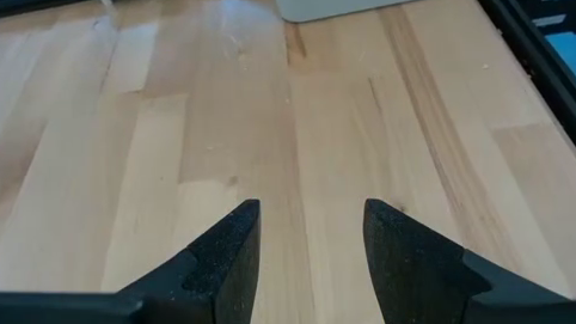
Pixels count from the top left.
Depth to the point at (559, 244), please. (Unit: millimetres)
234 mm
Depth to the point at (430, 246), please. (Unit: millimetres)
77 mm
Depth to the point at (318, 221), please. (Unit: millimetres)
262 mm
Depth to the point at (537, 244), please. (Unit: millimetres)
235 mm
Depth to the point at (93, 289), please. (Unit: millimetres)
257 mm
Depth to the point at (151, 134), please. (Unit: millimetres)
329 mm
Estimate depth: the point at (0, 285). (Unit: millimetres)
268 mm
